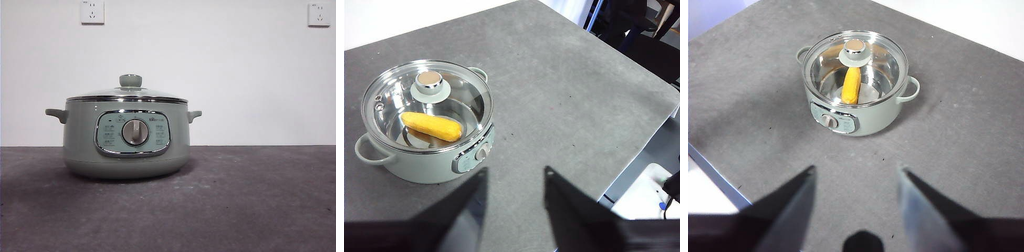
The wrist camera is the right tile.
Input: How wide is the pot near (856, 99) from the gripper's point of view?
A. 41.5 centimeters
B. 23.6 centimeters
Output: B. 23.6 centimeters
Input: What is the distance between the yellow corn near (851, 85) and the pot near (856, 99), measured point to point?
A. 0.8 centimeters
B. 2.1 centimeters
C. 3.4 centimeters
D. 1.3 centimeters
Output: C. 3.4 centimeters
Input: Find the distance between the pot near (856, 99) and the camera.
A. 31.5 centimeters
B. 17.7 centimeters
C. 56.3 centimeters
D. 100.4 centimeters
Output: C. 56.3 centimeters
